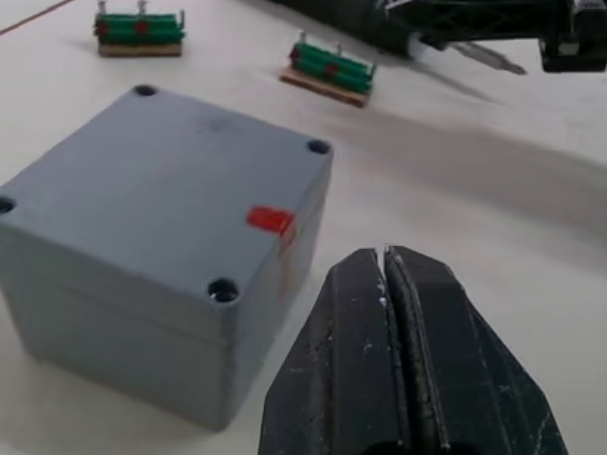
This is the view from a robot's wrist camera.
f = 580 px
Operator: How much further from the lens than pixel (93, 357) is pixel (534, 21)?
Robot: 83 mm
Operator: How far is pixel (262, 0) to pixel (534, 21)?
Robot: 209 mm
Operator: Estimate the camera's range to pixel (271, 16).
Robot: 383 mm
